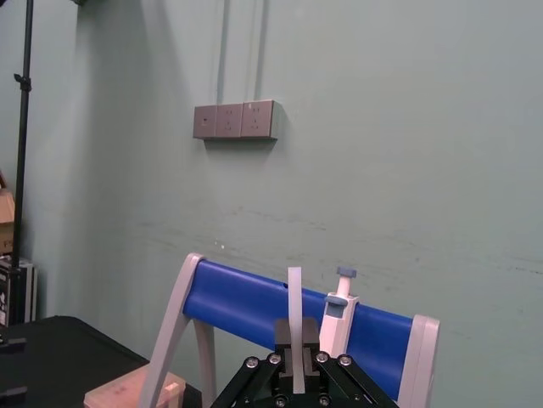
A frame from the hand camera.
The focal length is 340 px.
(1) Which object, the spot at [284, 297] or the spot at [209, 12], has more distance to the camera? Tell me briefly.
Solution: Farther: the spot at [209, 12]
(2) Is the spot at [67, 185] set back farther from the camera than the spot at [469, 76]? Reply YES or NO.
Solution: YES
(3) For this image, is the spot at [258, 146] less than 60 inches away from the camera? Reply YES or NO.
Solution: YES
